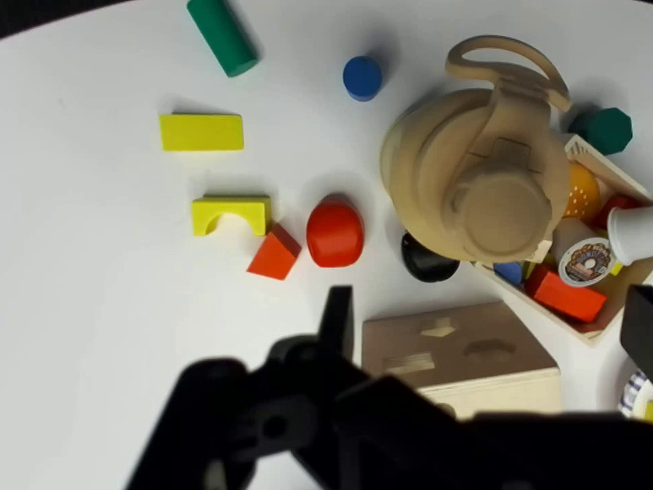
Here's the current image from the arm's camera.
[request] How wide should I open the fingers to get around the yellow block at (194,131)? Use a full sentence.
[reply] The width across the yellow block at (194,131) works out to 3.0 centimeters.
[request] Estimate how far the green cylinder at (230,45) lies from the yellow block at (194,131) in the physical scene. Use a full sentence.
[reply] Measured point to point, the yellow block at (194,131) and the green cylinder at (230,45) are 7.7 centimeters apart.
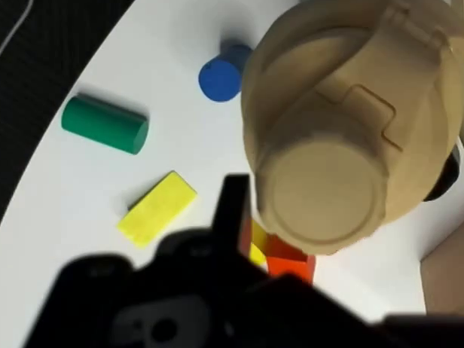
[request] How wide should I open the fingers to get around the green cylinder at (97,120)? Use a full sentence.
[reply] The width across the green cylinder at (97,120) works out to 2.9 centimeters.
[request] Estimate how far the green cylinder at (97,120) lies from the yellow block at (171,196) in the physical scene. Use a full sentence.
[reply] Measured point to point, the yellow block at (171,196) and the green cylinder at (97,120) are 8.5 centimeters apart.
